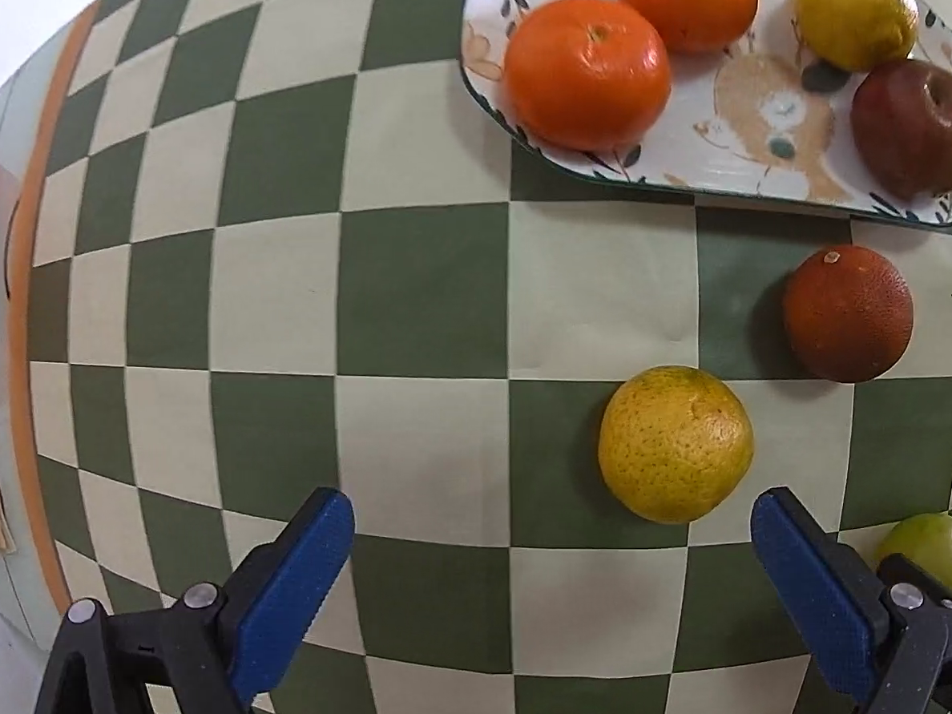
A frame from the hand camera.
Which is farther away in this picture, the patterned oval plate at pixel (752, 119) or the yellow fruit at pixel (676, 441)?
patterned oval plate
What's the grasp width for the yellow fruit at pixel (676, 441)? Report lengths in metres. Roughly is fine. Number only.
0.05
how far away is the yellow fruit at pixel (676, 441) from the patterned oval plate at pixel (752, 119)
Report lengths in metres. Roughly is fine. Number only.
0.14
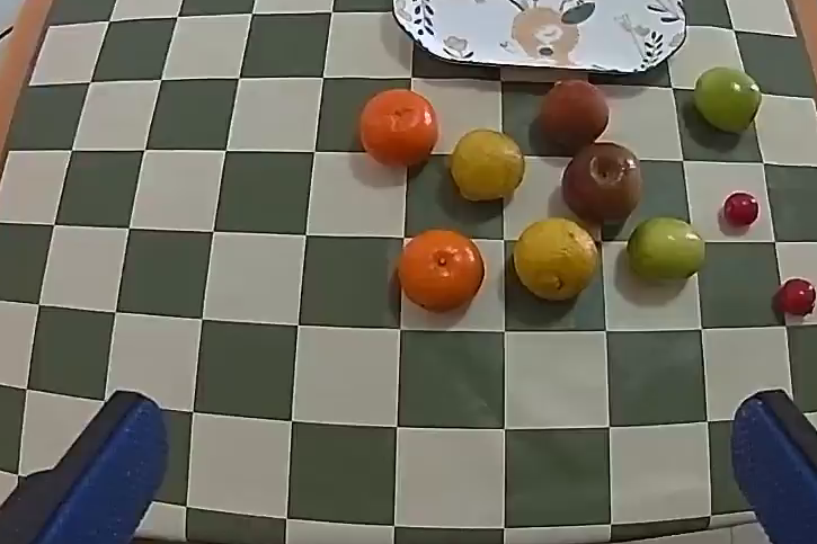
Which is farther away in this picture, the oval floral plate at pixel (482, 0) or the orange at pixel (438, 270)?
oval floral plate
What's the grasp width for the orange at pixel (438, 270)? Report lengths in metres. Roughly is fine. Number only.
0.06
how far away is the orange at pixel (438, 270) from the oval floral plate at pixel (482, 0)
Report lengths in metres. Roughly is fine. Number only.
0.28
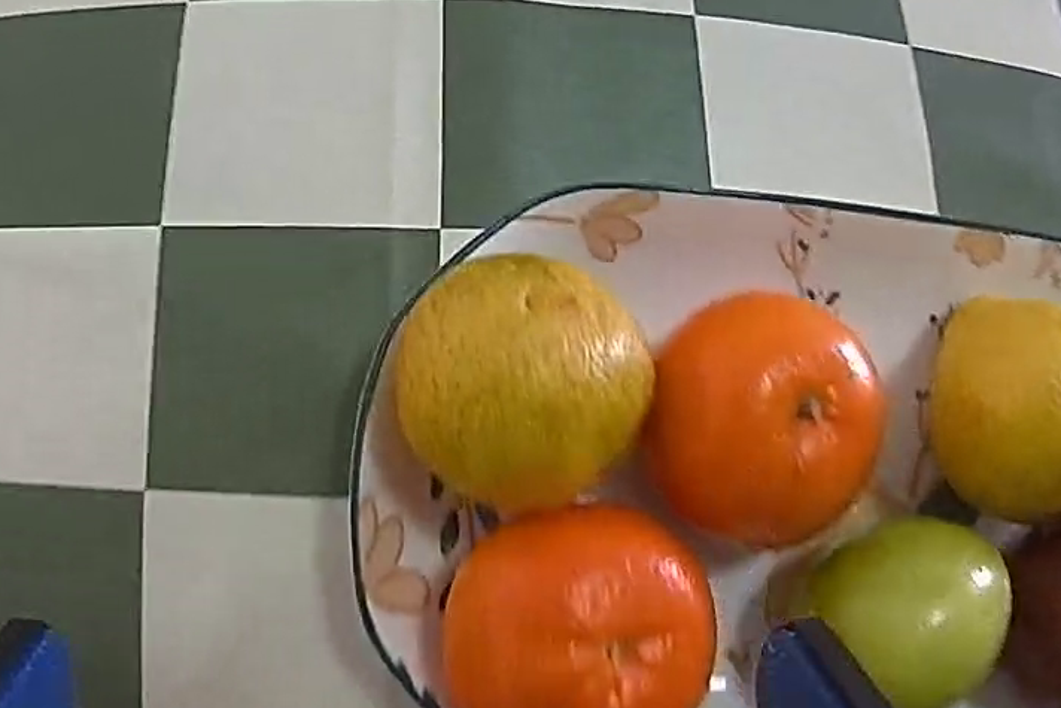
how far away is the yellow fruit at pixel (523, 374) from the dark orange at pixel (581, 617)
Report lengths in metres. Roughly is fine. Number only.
0.05
